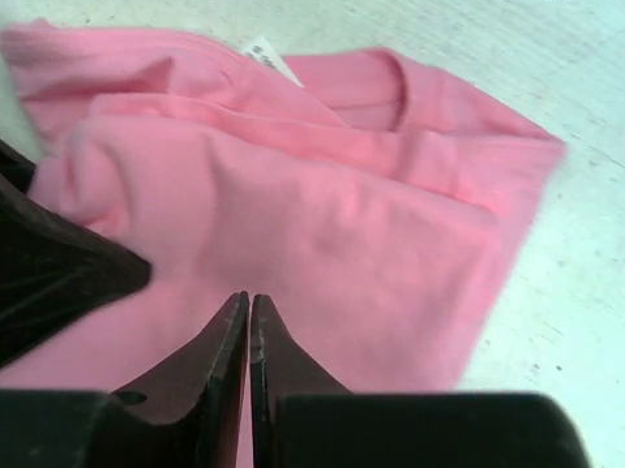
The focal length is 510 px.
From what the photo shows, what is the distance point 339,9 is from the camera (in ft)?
0.776

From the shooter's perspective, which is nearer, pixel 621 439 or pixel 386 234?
pixel 386 234

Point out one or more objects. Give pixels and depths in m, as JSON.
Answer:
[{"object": "pink t-shirt", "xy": [363, 231], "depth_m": 0.223}]

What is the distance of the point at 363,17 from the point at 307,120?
55 millimetres

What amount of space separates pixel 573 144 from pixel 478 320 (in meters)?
0.092

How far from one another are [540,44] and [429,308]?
0.426ft

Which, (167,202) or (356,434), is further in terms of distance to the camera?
(167,202)

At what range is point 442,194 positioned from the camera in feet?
0.756

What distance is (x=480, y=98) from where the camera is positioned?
0.784 ft

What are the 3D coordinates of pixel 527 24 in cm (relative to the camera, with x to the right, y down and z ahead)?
(9.7, -9.5, 24.1)

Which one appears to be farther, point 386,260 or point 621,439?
point 621,439

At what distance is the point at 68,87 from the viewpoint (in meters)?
0.215

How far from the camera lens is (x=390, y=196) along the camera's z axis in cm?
22.3

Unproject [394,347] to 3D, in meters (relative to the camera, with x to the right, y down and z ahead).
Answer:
(0.037, 0.051, 0.231)

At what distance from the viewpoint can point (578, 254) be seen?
0.247m

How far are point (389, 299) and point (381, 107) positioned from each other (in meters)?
0.086

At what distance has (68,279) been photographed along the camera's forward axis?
0.588 feet

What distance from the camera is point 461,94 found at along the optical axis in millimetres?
238
